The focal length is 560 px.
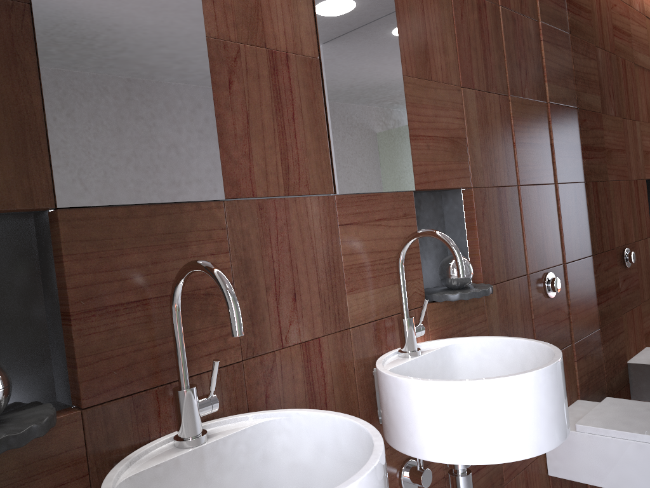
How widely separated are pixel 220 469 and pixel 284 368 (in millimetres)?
268

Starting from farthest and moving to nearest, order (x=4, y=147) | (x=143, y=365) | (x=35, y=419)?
(x=143, y=365)
(x=4, y=147)
(x=35, y=419)

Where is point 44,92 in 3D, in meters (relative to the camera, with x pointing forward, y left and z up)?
(0.87, 0.43, 0.23)

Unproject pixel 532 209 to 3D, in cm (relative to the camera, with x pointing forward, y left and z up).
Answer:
(206, -76, 13)

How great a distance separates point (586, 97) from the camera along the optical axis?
7.83ft

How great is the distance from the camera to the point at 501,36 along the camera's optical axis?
1.98m

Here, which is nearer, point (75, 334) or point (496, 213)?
point (75, 334)

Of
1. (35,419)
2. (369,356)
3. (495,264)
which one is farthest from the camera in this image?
(495,264)

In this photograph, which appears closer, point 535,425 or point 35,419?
point 35,419

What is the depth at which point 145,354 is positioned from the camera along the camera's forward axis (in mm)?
965

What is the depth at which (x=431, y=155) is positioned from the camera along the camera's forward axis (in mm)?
1627

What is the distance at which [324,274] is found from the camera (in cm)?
128

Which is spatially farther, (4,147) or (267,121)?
(267,121)

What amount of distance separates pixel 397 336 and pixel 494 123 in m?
0.87

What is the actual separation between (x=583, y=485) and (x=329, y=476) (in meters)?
1.67

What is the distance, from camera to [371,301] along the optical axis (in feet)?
4.56

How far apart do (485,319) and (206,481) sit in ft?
3.63

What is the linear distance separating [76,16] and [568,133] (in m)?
1.99

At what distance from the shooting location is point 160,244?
100cm

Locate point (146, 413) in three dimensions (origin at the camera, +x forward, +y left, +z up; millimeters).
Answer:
(960, 304, -290)

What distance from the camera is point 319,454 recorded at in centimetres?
101

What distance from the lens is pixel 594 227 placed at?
2416mm

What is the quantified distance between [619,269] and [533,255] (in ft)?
1.92
